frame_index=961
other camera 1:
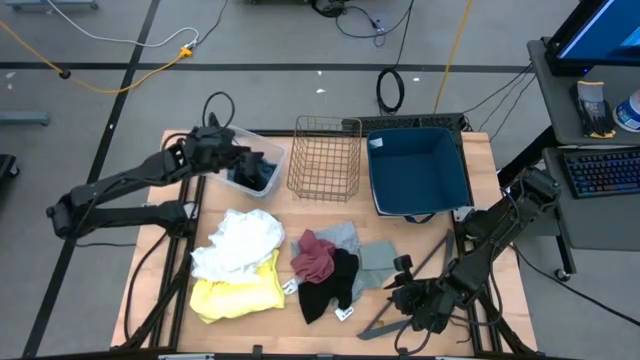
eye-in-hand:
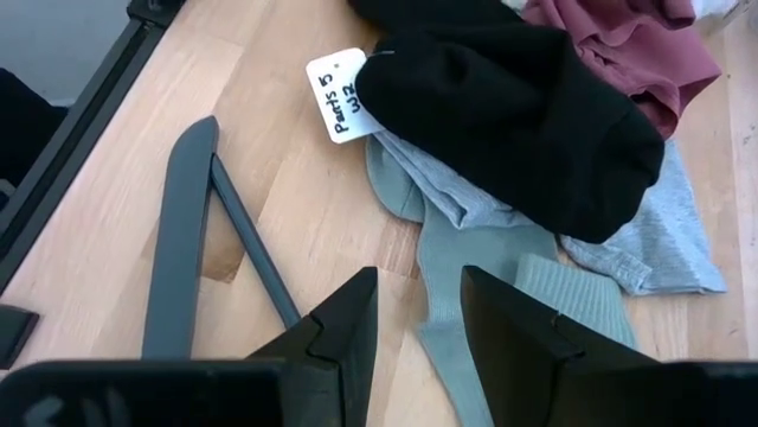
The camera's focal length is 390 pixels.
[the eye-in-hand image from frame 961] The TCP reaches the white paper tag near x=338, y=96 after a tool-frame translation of 35 mm left, 43 mm up and 132 mm forward.
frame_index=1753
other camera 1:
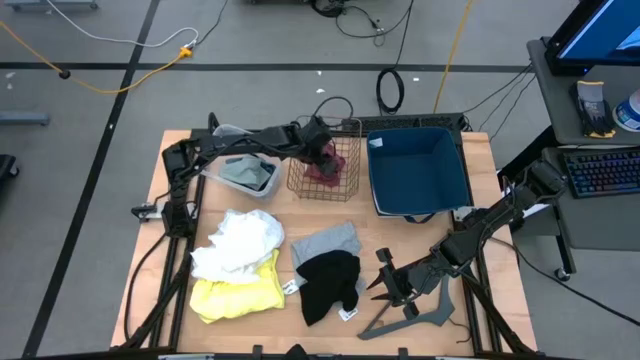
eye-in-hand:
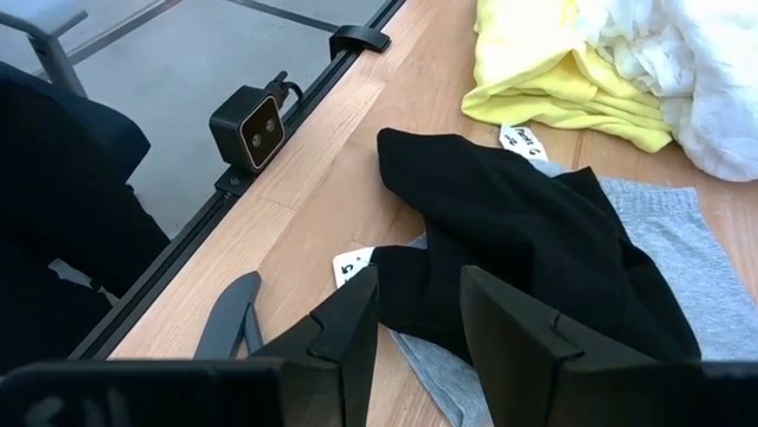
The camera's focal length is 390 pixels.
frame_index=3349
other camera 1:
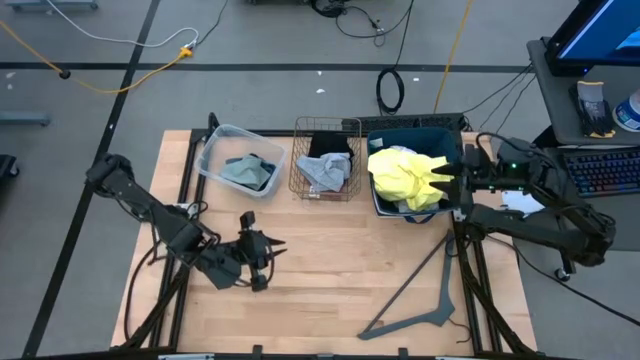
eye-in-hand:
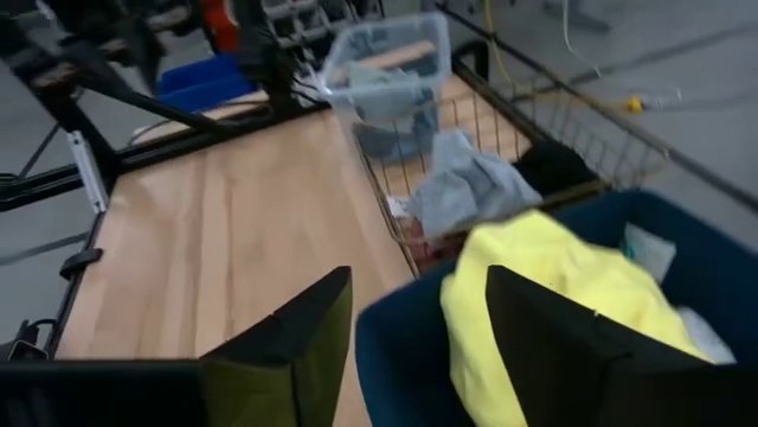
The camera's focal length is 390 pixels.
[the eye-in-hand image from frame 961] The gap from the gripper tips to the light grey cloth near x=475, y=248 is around 124 mm.
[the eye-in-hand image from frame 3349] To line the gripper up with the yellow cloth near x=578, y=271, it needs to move 120 mm right.
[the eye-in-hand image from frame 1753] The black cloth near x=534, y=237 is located 138 mm from the end effector's fingertips.
